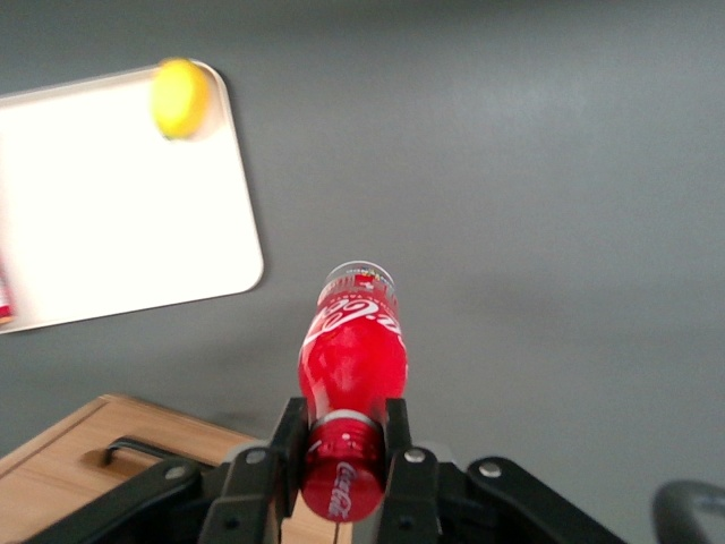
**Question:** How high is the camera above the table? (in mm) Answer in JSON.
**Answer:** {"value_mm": 526}

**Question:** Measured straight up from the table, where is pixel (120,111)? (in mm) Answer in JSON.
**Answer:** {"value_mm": 0}

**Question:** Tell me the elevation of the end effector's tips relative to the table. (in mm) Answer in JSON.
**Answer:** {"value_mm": 381}

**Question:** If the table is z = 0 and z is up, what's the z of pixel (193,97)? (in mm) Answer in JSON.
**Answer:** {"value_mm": 40}

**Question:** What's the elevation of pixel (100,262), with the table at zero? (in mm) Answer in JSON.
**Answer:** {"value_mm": 0}

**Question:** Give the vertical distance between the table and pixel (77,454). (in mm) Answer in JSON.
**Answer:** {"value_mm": 140}

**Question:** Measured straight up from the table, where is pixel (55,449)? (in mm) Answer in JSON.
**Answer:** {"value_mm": 138}

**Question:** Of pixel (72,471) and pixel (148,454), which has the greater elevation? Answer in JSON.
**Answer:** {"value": "pixel (72,471)"}

